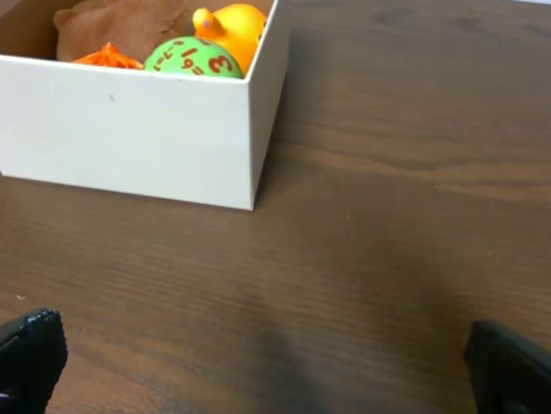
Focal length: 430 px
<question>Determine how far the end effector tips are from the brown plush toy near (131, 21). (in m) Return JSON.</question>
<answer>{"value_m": 0.288}</answer>
